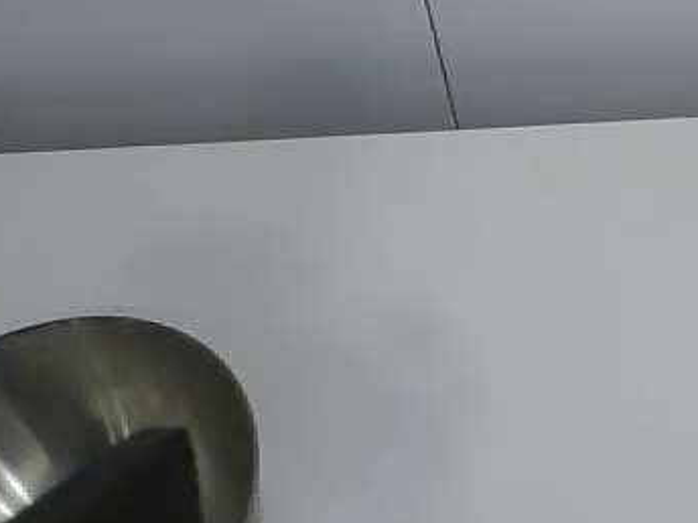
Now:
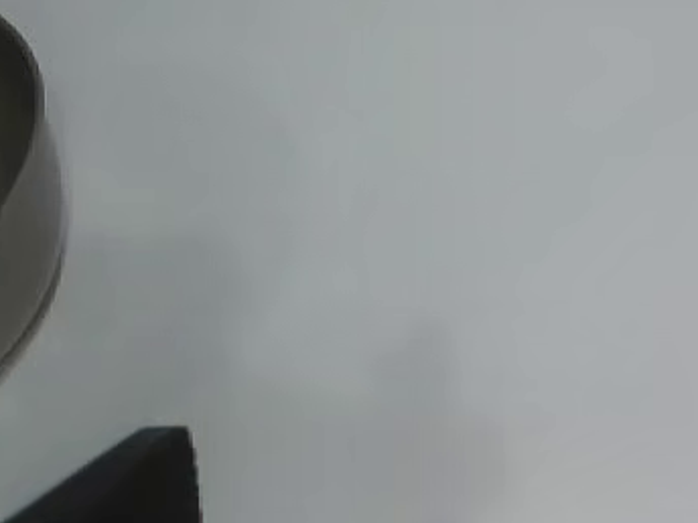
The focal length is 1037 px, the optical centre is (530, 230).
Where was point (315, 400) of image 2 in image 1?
out of view
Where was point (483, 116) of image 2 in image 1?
[625, 448]
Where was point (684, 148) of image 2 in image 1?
out of view
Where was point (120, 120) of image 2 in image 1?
[305, 420]
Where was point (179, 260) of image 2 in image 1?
out of view
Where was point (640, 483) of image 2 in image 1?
out of view
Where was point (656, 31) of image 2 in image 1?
out of view
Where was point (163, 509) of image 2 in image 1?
on the gripper
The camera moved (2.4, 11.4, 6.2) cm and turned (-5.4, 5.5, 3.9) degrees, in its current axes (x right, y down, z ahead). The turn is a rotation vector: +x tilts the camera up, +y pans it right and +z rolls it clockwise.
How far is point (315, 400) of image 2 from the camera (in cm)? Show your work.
Match in image 1: out of view, so can't triangulate
Depth by eye ≈ 39.0 cm
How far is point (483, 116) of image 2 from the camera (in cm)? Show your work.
Match in image 1: (625, 448)
Lens distortion: small
Corrected for the turn = (625, 448) rotated by (5.4, -5.5, -3.9) degrees = (536, 343)
Disparity in y = 343 - 116 = 227 px
Pixels from centre = 343 - 230 = 113 px
Depth = (focal length * move down - pixels from centre * move ahead) / disparity = (1037 * 11.4 - 113 * 6.2) / 227 = (11821.8 - 700.6) / 227 = 11121.2 / 227 = 49.0 cm
